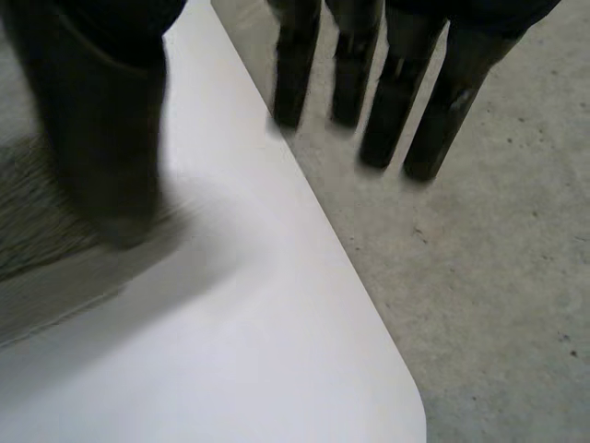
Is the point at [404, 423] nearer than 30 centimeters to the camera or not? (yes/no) no
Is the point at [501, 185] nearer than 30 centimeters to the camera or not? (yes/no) no
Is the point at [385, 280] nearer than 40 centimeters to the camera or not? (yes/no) no
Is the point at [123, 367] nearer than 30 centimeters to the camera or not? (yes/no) yes
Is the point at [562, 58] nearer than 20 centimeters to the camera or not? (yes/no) no
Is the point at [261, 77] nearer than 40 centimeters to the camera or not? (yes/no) no
